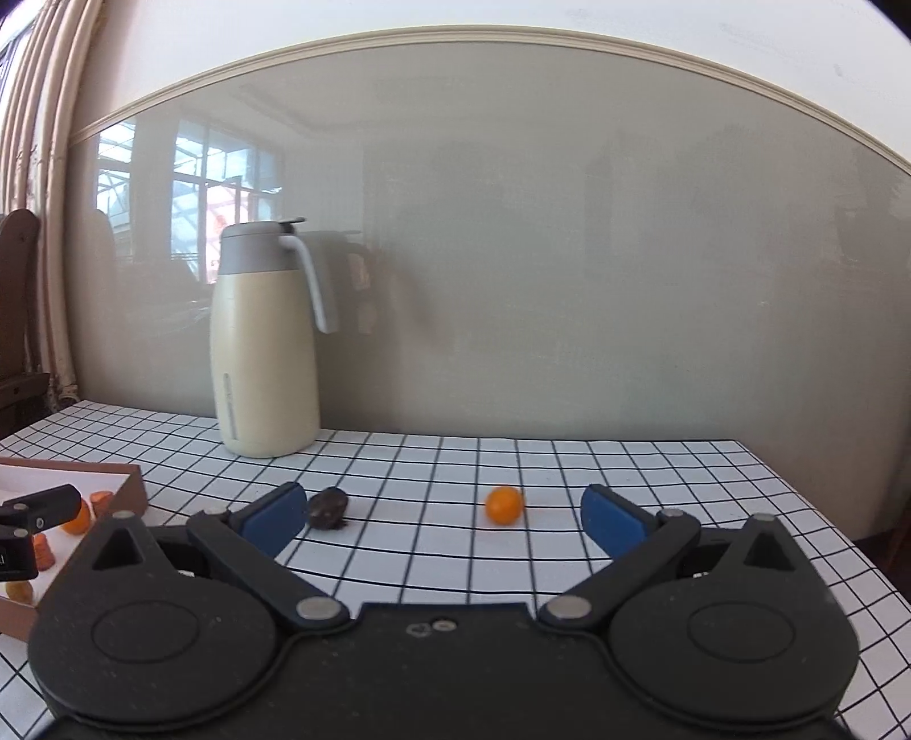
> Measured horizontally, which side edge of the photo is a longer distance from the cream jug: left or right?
Right.
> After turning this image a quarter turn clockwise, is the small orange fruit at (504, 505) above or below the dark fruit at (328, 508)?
Below.
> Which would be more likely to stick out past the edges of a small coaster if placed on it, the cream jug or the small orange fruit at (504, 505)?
The cream jug.
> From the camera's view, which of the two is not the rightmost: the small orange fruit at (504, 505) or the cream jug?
The cream jug.
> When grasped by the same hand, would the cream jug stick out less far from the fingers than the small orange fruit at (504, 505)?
No.
